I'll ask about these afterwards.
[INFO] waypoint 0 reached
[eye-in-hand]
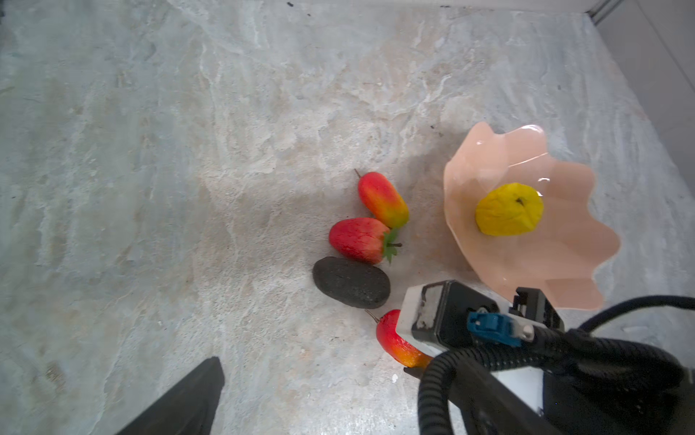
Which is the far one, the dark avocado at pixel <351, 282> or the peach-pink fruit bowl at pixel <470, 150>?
the peach-pink fruit bowl
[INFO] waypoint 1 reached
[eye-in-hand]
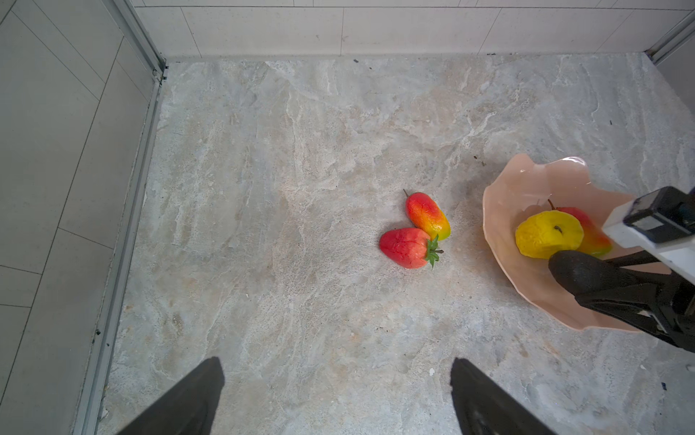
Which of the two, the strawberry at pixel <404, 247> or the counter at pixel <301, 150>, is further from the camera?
the counter
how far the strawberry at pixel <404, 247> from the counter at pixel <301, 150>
approx. 23.2 cm
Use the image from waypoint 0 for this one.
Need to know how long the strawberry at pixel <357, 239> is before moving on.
approx. 8.5 cm
